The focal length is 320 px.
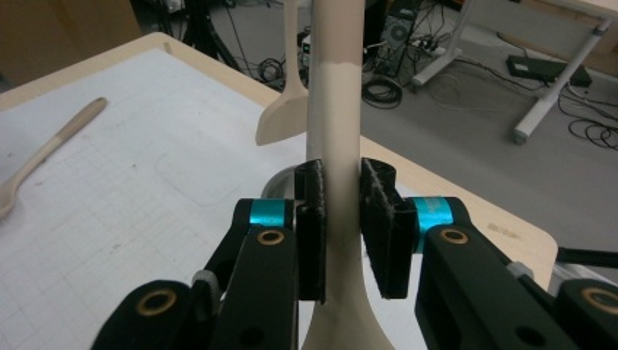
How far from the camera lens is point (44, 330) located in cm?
35.3

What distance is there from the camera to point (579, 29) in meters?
1.41

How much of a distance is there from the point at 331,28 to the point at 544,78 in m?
2.25

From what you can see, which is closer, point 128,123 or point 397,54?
point 128,123

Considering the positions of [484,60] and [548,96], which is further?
[484,60]

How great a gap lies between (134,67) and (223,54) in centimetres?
96.3

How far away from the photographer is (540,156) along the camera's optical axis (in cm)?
144.9

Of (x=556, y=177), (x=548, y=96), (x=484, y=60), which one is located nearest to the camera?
(x=556, y=177)

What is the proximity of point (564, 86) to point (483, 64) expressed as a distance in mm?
458

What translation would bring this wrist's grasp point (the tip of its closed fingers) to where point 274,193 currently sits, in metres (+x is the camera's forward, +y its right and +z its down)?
(0.368, -0.061, 0.022)

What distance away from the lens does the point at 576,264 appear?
106.9 centimetres

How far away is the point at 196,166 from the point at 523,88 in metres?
1.97

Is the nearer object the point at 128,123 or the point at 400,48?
the point at 128,123

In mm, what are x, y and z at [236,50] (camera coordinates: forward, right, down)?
(1969, -453, -771)

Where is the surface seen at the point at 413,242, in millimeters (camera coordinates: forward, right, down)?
(76, 25, 17)

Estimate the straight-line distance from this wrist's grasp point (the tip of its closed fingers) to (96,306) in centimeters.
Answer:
39.5

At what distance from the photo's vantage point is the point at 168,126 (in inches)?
22.65

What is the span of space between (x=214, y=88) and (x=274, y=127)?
0.987 ft

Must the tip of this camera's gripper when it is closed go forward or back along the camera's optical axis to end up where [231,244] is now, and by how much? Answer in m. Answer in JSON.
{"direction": "back", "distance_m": 0.038}

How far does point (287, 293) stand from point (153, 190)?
0.49 m

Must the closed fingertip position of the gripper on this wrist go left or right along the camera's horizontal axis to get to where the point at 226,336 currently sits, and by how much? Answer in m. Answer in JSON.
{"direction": "left", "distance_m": 0.021}

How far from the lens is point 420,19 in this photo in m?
2.23

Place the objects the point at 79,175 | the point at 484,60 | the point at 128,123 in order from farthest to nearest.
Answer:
1. the point at 484,60
2. the point at 128,123
3. the point at 79,175

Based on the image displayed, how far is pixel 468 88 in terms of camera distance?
1.78m

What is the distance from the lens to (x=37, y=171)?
497 mm

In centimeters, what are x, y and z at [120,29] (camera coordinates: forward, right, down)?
(183.0, -110.2, -84.0)

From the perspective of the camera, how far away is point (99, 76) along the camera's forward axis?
2.193 ft
